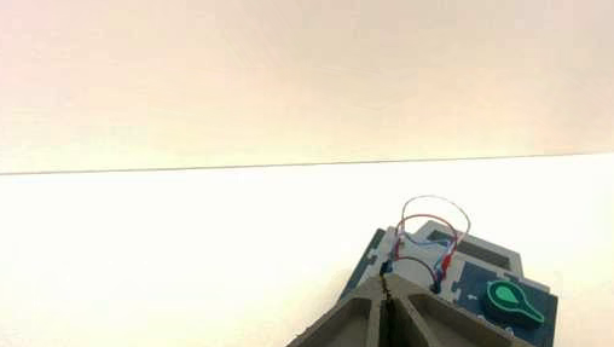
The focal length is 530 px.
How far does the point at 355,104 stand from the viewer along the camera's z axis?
0.80 metres

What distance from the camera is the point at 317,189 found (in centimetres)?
80.4

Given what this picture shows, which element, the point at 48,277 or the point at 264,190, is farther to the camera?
the point at 264,190

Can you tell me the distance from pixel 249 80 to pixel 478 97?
0.36m

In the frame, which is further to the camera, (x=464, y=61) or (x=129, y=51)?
(x=464, y=61)

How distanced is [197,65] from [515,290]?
1.602ft

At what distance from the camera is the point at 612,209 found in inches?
32.85

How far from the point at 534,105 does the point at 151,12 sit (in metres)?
0.61

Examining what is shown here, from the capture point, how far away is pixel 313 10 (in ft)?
2.29

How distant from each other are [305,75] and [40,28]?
1.083 feet

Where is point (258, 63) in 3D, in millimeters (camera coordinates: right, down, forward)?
(-64, -149, 730)

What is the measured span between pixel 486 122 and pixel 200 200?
483 millimetres

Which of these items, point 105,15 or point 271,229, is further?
point 271,229

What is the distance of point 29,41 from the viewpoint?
66.4 centimetres

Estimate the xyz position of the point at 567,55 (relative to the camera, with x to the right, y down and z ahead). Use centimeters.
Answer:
(41.5, -18.9, 81.4)

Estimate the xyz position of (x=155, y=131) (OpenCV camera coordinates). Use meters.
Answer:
(-0.213, -0.059, 0.767)

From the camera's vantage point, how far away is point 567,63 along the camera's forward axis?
822mm

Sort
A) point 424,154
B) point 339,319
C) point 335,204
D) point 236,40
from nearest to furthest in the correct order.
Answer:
point 339,319 < point 236,40 < point 335,204 < point 424,154

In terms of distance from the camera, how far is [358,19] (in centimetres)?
71.7

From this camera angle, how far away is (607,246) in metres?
0.76

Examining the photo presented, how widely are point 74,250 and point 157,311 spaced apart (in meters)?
0.15

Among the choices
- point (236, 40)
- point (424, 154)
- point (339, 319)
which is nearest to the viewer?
point (339, 319)

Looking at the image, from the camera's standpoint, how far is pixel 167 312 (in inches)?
23.79
